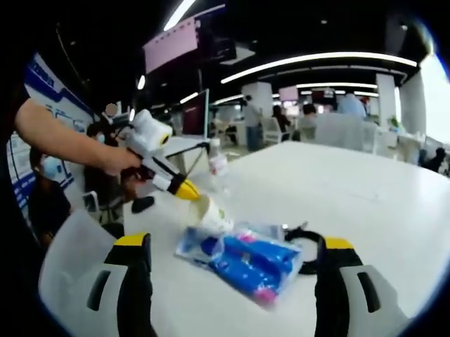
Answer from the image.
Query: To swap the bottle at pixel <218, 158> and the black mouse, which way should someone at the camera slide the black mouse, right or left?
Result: Right
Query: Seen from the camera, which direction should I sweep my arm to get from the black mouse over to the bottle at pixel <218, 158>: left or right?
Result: Right
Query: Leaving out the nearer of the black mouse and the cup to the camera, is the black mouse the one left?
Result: Yes
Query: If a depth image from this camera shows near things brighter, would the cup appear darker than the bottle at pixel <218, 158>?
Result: No
